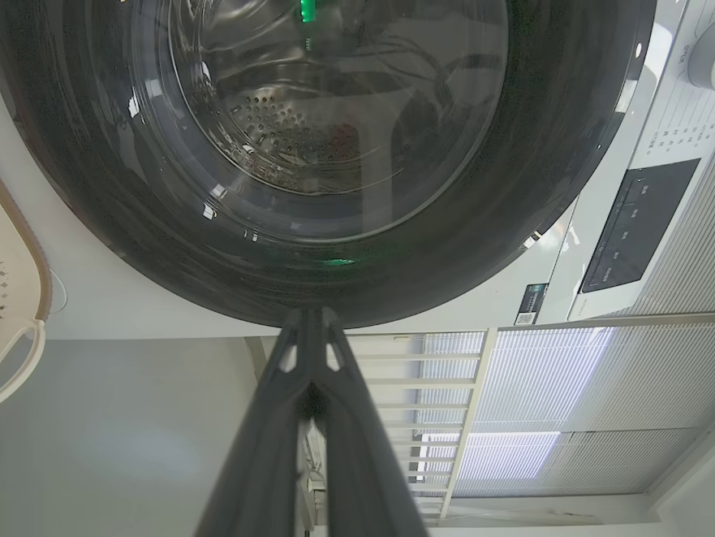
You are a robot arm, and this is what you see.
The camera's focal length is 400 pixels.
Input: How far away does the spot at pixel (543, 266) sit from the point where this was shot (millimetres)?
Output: about 489 millimetres
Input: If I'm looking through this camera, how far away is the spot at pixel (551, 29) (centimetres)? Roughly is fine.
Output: about 31 centimetres
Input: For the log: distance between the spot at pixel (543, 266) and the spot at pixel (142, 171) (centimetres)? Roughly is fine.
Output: about 45 centimetres
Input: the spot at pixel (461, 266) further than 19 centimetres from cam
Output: yes
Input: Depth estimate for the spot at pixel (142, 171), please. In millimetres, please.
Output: about 367 millimetres
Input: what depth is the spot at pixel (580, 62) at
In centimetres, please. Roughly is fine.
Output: about 32 centimetres
